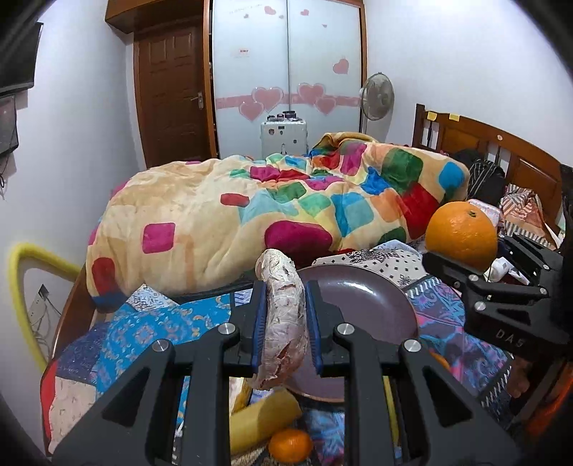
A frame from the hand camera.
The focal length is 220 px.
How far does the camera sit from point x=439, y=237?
13 cm
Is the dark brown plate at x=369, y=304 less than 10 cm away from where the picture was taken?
No
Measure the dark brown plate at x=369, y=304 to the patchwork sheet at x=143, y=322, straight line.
31 cm
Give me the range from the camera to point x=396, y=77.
136 cm
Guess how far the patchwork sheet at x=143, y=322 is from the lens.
24 cm
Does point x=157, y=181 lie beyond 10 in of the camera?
Yes
